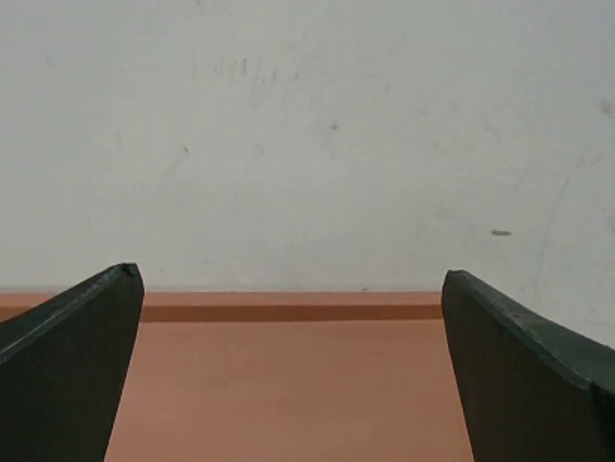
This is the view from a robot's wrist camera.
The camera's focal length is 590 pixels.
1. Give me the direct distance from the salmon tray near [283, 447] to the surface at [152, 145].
Around 19.3 cm
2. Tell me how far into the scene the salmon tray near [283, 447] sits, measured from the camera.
Around 29.4 cm
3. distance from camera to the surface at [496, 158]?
Around 37.6 cm
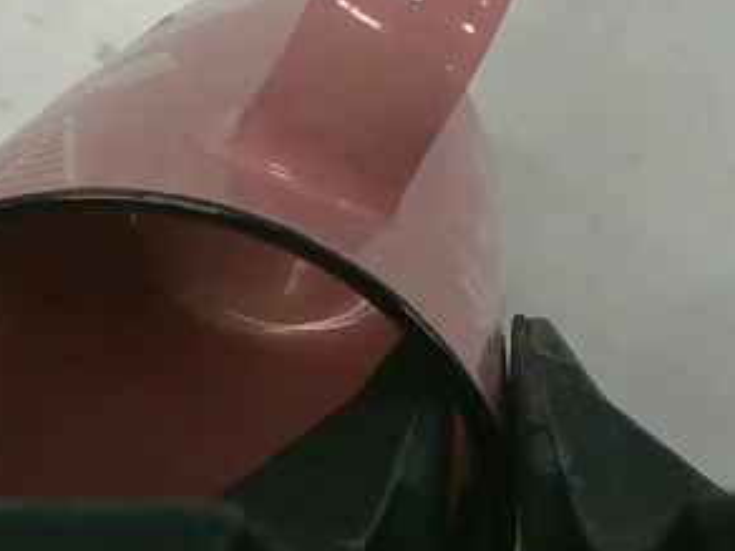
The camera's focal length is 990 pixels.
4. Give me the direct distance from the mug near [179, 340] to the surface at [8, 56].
Around 12.1 cm
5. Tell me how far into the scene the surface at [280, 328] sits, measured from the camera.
Around 22.0 cm
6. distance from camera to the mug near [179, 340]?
Around 20.5 cm
